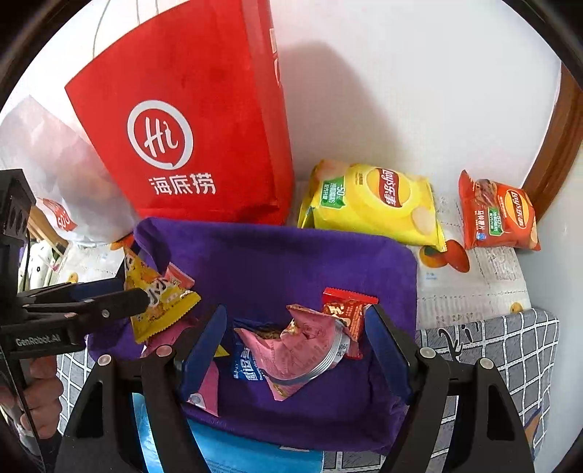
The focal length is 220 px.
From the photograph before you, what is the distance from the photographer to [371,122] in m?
0.258

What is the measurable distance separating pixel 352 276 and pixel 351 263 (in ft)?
0.045

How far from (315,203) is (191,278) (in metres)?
0.170

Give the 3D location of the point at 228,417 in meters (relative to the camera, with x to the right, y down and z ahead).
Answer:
(-0.058, 0.145, 0.145)

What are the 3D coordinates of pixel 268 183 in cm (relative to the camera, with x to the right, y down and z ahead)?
(-2.6, -6.2, 20.8)

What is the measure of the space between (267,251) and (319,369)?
0.153m

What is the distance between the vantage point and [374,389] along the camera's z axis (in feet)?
0.512

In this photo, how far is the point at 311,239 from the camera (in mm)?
240

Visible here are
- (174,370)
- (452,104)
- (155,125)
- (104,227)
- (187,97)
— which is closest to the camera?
(174,370)

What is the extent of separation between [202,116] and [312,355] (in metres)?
0.202

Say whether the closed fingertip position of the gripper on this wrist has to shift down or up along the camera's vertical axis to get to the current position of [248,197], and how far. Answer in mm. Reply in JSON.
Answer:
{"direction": "up", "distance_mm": 89}

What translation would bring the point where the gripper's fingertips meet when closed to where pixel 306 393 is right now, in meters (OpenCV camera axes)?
(0.008, 0.094, 0.041)

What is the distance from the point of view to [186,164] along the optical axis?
0.646ft

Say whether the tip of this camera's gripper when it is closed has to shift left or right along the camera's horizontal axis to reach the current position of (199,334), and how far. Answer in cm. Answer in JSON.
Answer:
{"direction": "left", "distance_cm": 4.1}

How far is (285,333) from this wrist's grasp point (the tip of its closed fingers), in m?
0.033

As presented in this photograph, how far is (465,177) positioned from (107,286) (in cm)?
48.5

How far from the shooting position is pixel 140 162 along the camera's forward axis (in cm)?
19.7

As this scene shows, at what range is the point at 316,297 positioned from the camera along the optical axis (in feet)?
0.743

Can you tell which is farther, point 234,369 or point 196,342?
point 234,369

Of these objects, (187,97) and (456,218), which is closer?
(187,97)

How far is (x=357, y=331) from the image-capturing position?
18.4cm

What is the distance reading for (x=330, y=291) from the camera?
0.225m

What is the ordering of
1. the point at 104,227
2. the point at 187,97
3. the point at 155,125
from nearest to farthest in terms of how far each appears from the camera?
the point at 187,97
the point at 155,125
the point at 104,227

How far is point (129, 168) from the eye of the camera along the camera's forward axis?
0.203 metres

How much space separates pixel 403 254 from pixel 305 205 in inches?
4.91

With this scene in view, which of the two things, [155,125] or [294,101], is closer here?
[155,125]

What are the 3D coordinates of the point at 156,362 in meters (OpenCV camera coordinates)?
(-0.050, 0.041, 0.062)
